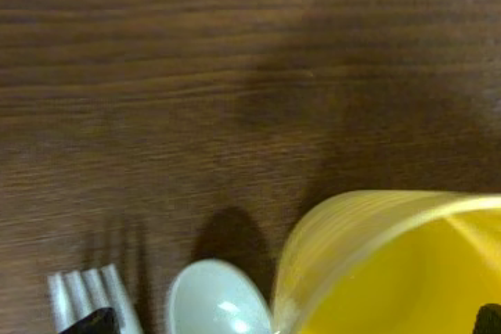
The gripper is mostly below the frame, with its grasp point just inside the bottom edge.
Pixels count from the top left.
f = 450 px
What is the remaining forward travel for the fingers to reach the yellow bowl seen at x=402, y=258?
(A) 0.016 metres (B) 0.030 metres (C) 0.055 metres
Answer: C
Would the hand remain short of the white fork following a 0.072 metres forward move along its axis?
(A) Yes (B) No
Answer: B
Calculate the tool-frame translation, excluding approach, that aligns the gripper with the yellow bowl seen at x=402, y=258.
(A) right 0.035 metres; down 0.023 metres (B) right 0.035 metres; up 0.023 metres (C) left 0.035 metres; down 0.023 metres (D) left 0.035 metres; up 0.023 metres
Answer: A
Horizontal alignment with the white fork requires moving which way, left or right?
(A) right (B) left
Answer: B
